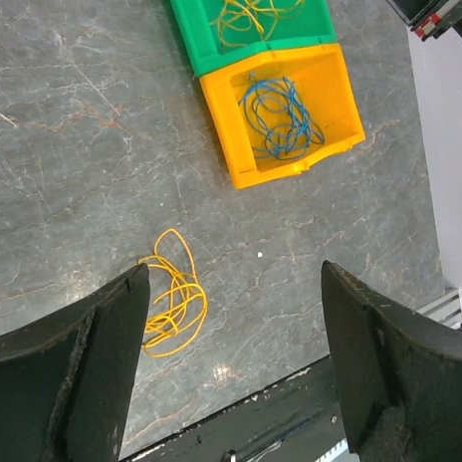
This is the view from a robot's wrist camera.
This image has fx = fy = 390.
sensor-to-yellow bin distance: 47.5 cm
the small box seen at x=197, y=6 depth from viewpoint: 37.6 cm
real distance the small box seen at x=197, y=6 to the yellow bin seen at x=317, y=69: 16.9 cm
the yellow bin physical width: 12.2 cm
